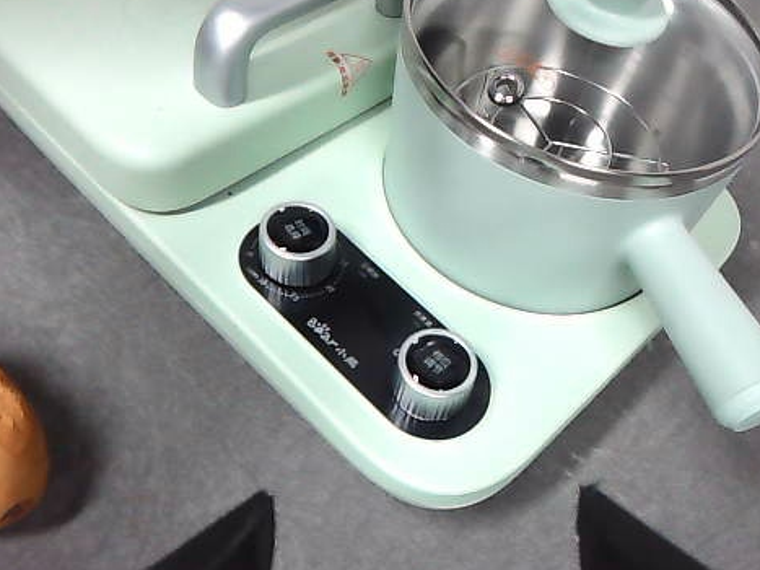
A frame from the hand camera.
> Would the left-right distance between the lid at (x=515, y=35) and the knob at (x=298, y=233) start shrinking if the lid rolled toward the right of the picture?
No
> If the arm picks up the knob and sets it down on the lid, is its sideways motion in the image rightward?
Yes
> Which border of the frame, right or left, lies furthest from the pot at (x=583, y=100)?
Left
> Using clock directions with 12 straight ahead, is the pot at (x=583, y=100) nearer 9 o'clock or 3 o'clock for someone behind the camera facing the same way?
3 o'clock
